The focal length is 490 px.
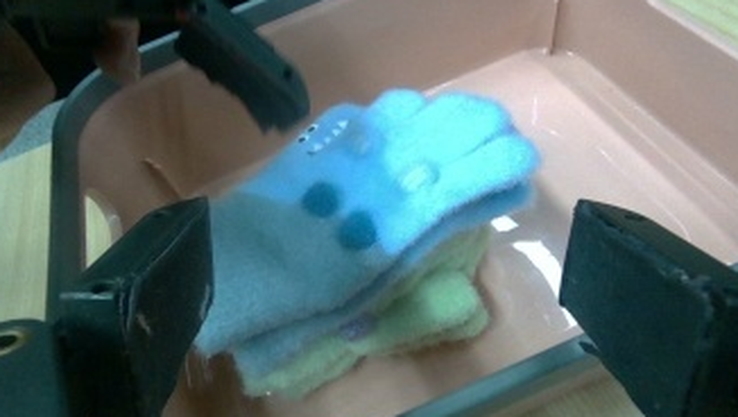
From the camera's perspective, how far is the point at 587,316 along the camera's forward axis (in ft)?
0.300

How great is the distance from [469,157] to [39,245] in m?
0.256

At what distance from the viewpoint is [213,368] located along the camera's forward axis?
213 millimetres

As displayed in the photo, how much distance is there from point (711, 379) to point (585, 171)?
189 millimetres

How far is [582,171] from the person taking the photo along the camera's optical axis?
9.52 inches

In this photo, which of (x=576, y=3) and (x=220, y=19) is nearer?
(x=220, y=19)

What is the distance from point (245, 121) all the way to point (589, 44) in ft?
0.620

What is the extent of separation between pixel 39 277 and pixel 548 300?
0.865ft

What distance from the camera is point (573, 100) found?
0.268 meters

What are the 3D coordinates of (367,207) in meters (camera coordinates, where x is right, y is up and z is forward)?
(-0.001, 0.000, 0.162)

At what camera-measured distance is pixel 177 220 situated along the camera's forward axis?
8.2cm

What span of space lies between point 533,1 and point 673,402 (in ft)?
0.815

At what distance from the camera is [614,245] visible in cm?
8.3

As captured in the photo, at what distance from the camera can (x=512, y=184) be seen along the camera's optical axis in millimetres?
159

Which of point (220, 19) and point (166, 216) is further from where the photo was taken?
point (220, 19)

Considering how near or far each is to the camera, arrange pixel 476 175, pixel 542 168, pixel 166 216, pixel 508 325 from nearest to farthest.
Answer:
pixel 166 216 < pixel 476 175 < pixel 508 325 < pixel 542 168

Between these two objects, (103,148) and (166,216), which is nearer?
(166,216)

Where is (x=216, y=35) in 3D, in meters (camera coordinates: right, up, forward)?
(-0.039, 0.044, 0.122)

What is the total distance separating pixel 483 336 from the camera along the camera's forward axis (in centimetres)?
20.3

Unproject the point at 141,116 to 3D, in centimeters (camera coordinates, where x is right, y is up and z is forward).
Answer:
(-11.0, 4.4, 23.0)

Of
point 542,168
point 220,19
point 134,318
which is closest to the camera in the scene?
point 134,318

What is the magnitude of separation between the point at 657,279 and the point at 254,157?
0.761 feet

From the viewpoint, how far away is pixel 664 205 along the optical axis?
224 mm
